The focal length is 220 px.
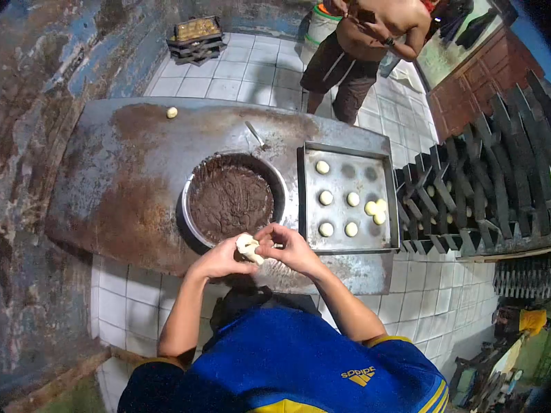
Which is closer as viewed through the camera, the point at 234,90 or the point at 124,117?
the point at 124,117

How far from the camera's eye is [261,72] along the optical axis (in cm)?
192.6

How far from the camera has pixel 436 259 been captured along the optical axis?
177.0 cm

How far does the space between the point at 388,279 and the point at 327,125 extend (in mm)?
776

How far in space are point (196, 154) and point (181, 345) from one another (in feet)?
2.328

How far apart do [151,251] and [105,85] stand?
4.270 ft

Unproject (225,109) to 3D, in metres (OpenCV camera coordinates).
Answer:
(-0.234, -0.464, 0.927)

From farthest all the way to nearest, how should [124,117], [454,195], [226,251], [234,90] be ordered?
[234,90] > [124,117] > [454,195] > [226,251]

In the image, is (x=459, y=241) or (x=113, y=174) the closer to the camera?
(x=113, y=174)

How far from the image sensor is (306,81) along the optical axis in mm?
1224

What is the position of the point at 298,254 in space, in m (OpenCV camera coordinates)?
(0.048, 0.097, 0.431)

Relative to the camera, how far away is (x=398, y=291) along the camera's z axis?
164.0 centimetres

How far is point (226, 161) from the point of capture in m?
0.770

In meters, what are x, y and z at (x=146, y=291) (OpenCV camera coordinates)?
(-0.925, 0.615, 1.263)

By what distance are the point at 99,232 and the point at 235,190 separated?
622mm

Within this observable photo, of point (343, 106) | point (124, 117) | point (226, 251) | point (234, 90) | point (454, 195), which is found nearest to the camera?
point (226, 251)

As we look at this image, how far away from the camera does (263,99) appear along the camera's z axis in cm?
185.8

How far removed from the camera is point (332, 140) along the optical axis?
0.935 m

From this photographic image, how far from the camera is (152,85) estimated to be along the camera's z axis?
1.625m

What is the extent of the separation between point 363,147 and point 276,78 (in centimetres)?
148.6

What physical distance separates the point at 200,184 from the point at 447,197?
1056mm

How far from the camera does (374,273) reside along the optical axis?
83.9 centimetres
